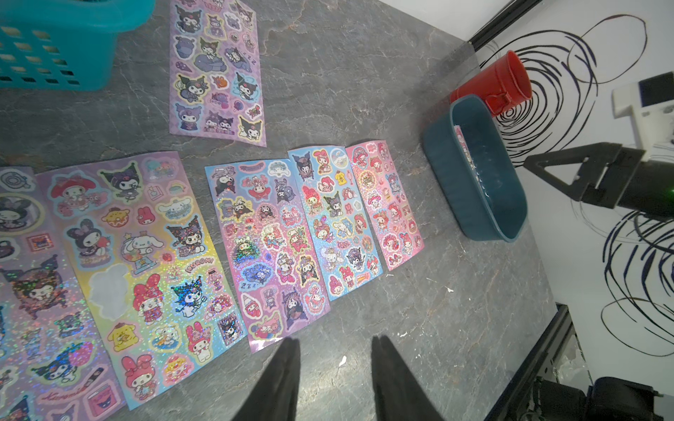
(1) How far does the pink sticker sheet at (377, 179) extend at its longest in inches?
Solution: 6.7 in
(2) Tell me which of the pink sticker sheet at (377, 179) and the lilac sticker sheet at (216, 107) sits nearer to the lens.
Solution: the lilac sticker sheet
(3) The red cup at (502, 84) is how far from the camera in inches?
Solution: 17.1 in
